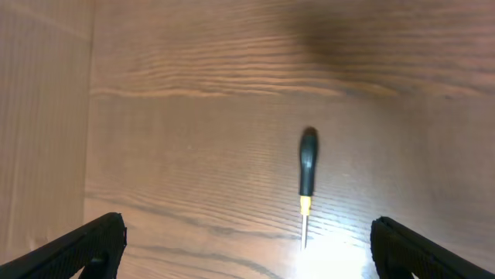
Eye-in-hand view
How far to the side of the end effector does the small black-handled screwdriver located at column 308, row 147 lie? right: 7.2 centimeters
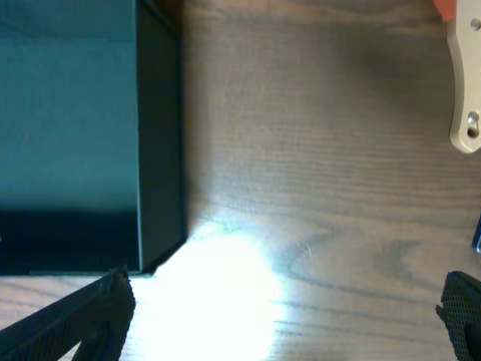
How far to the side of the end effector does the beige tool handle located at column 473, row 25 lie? right: 15.4 centimeters
